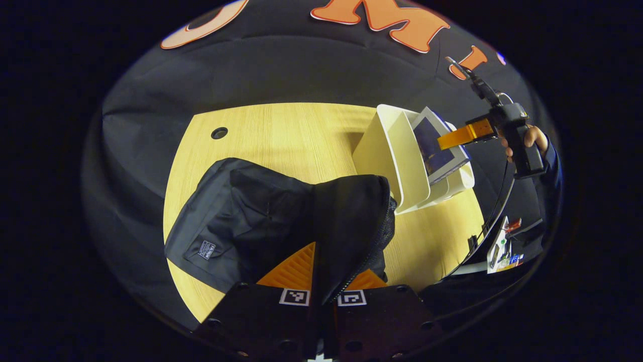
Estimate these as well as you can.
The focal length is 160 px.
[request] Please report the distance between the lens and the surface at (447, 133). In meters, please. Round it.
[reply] 0.24
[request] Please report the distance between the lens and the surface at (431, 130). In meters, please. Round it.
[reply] 0.29
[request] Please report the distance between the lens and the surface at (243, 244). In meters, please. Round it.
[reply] 0.24
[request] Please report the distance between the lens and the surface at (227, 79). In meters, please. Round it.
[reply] 0.32
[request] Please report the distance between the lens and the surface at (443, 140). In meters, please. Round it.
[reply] 0.25
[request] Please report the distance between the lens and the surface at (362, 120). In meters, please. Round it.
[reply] 0.54
